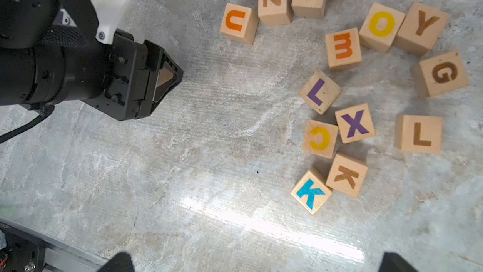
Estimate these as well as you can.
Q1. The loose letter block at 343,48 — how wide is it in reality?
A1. 3.0cm

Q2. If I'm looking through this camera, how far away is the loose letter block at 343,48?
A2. 24.0cm

